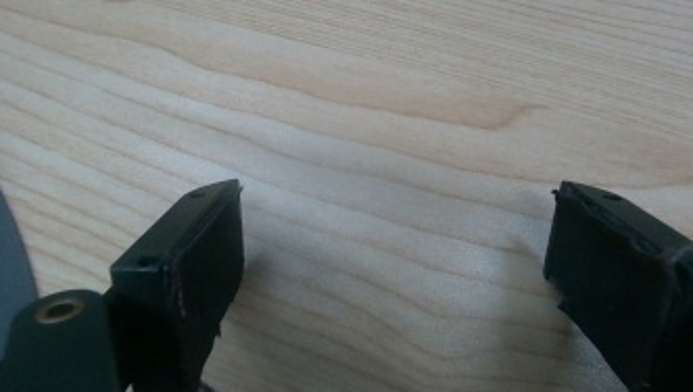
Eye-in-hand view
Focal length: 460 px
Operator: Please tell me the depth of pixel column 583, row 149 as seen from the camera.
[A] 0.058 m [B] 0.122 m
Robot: [B]
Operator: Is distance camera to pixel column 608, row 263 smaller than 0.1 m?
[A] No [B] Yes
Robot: [B]
